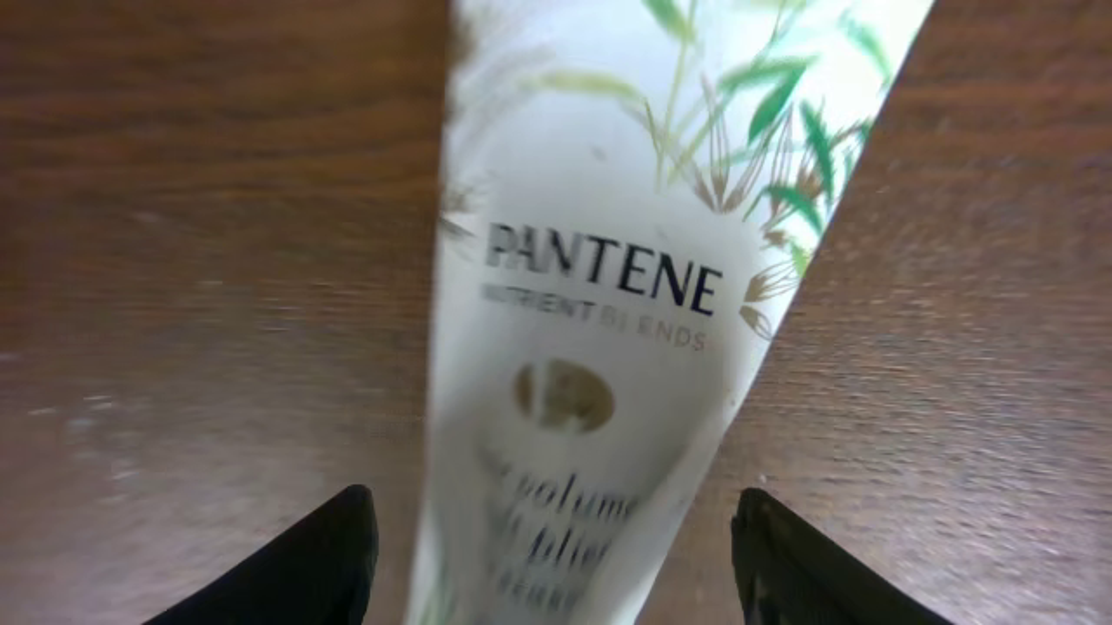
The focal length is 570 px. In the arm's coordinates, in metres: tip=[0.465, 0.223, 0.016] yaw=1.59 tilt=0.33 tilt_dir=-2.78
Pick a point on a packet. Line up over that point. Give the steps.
Packet: at (577, 183)
Where the gripper would land: (561, 470)
Error right in the picture ≈ 0.003 m
Error up in the picture ≈ 0.057 m
Picture right, in the arm's axes = (cos(yaw), sin(yaw)) = (cos(1.59), sin(1.59)) = (-0.019, 1.000)
Picture up, in the arm's axes = (-sin(yaw), cos(yaw)) = (-1.000, -0.019)
Move = error right × picture right + error up × picture up = 0.003 × (-0.019, 1.000) + 0.057 × (-1.000, -0.019) = (-0.057, 0.002) m
Goal = tip + move = (0.465, 0.223) + (-0.057, 0.002) = (0.408, 0.225) m
Length of the move = √((-0.057)² + 0.002²) = 0.057 m
Lined up before the move (within 0.02 m)? 0.057 ≥ 0.02, so no
